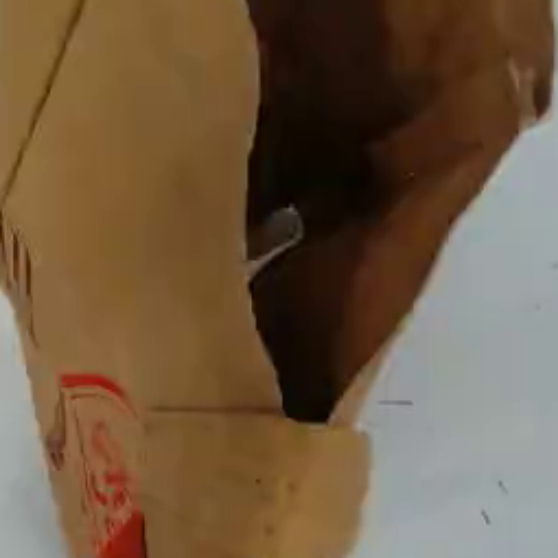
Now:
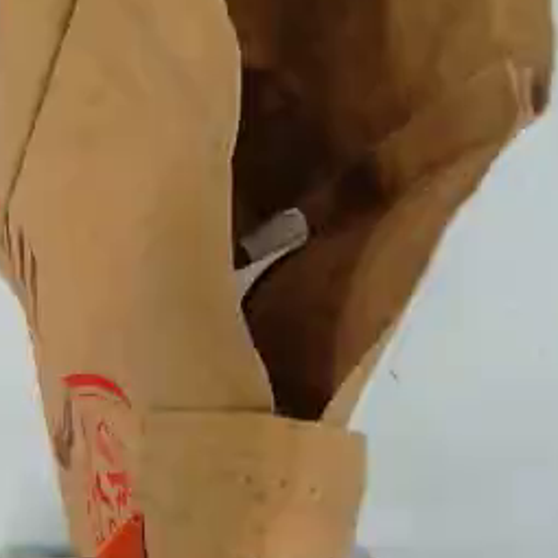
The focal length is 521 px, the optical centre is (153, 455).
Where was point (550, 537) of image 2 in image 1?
out of view
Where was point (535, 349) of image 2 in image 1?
out of view
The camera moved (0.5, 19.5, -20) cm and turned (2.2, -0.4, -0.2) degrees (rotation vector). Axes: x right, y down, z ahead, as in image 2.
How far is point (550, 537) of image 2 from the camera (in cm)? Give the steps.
Match in image 1: out of view, so can't triangulate
Estimated depth ≈ 79.6 cm
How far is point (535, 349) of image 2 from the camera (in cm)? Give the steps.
Match in image 1: out of view, so can't triangulate
Estimated depth ≈ 71.7 cm
